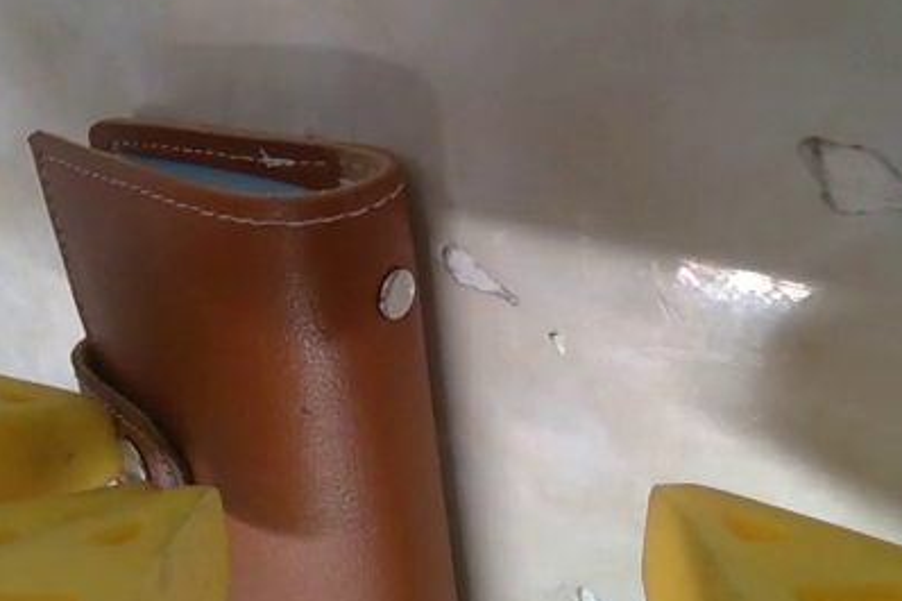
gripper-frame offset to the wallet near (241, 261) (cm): left: 2.4, up: 1.6 and forward: 2.8
